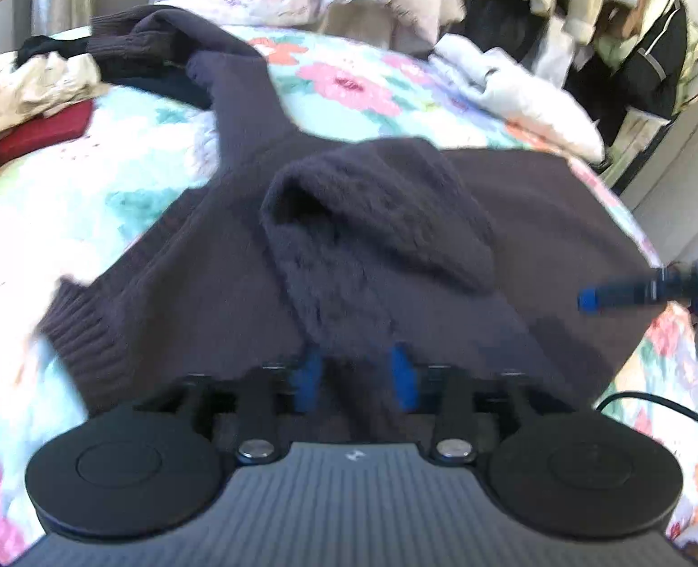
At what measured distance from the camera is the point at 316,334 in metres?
0.17

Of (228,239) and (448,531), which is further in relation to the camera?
(228,239)

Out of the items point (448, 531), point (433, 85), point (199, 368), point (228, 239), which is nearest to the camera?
point (448, 531)

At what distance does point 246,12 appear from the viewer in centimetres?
50.4

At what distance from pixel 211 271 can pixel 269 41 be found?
0.54m

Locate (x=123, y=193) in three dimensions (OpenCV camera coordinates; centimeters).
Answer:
(-17.3, -6.8, 20.8)

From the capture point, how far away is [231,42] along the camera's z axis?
1.069ft

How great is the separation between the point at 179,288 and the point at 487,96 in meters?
0.63

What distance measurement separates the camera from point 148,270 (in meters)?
0.16

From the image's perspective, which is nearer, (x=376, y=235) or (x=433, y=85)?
(x=376, y=235)

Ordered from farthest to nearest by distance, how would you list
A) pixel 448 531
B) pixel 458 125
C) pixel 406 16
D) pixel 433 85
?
pixel 406 16 > pixel 433 85 > pixel 458 125 > pixel 448 531

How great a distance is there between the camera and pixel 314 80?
1.338ft

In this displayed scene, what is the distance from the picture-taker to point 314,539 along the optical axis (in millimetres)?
41

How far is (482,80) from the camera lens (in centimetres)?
53.5

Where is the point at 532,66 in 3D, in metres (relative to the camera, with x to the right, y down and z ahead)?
(0.713, -0.838, 0.960)

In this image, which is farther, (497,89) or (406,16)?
(406,16)

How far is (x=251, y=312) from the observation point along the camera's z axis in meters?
0.17

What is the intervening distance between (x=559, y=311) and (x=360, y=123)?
0.976 ft

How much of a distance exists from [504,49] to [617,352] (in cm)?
110.3

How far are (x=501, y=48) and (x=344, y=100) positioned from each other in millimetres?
915

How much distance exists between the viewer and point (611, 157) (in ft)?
5.16

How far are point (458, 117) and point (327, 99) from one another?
0.849 ft

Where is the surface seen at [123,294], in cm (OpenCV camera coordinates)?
(-11.9, 0.6, 14.9)
